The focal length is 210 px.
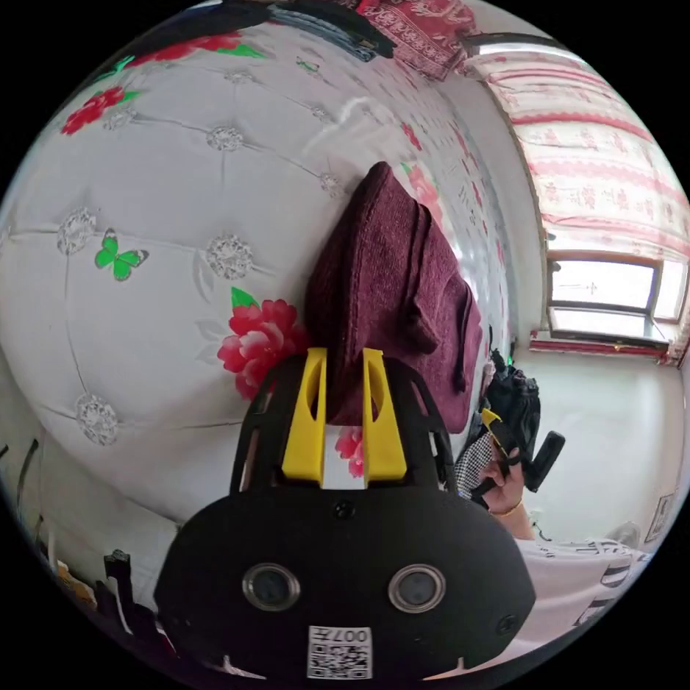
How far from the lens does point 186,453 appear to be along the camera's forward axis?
0.305 ft

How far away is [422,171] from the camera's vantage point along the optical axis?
29.3 centimetres

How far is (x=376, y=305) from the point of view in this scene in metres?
0.173

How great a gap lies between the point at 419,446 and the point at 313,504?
1.69 inches

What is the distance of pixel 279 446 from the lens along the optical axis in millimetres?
67

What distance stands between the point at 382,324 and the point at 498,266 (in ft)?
3.877

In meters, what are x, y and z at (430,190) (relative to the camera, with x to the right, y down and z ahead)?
(0.162, -0.298, 0.312)

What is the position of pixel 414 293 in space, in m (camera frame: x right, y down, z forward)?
(0.070, -0.052, 0.200)

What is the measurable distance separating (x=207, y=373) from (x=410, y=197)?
0.261 metres

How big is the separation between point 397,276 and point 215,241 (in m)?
0.153

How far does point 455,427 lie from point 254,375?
0.353 m

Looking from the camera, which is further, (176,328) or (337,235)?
(337,235)

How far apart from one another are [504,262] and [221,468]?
1825 mm

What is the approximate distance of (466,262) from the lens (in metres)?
0.446

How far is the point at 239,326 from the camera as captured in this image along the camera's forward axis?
12.1 cm

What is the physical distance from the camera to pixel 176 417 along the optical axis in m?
0.091

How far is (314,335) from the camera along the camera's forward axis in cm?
15.7

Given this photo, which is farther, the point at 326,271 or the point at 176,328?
the point at 326,271

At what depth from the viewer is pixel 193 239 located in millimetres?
96

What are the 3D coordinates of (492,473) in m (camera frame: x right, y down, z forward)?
(0.293, 0.254, 0.298)

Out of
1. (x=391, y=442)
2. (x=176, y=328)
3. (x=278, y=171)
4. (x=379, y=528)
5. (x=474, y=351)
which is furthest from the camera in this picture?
(x=474, y=351)

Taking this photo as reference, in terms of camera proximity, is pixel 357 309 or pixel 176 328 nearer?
pixel 176 328

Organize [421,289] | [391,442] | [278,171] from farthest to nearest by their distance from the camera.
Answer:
[421,289], [278,171], [391,442]
